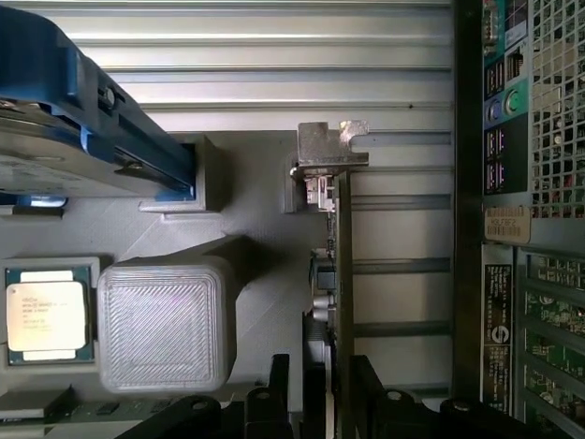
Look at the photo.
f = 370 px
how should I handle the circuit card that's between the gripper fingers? Hold it by the edges or bracket and avoid touching the components or contacts.
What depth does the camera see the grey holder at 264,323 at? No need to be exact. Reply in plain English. Looks like 8 inches.
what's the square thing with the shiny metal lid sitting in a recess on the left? a CPU
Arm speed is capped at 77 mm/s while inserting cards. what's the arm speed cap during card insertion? 77 mm/s
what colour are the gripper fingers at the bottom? black
